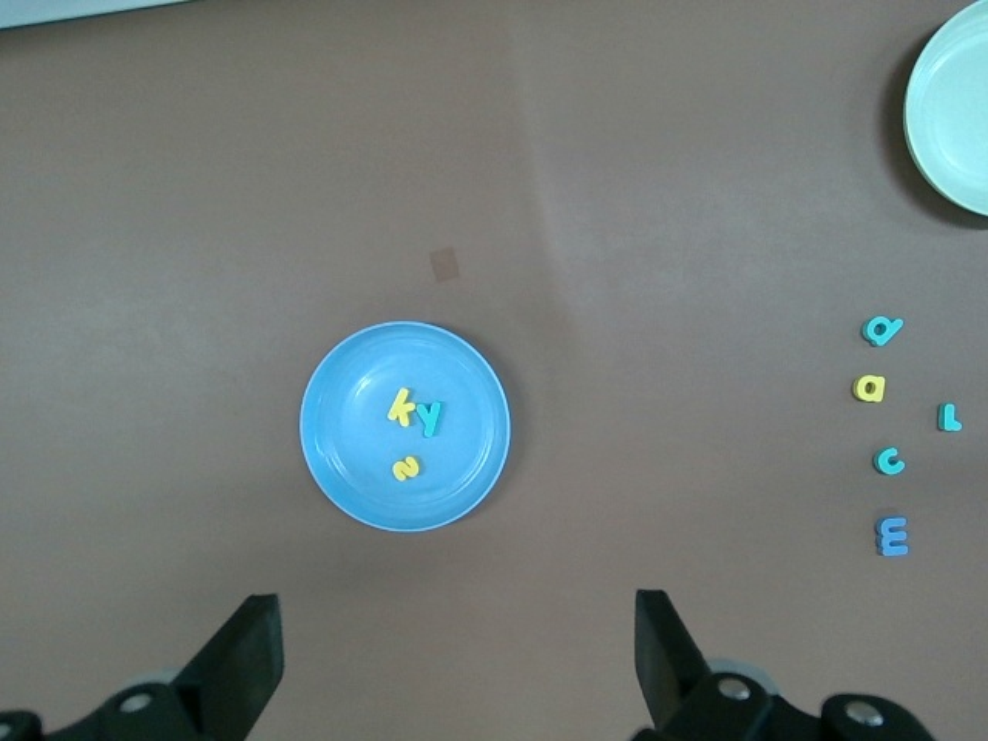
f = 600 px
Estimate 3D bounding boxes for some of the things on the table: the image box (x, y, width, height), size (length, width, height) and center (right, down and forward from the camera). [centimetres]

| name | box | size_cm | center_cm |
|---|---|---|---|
| blue plate | [299, 321, 212, 210] | [19.4, 19.2, 2.1] | [-8.4, 5.4, 57.2] |

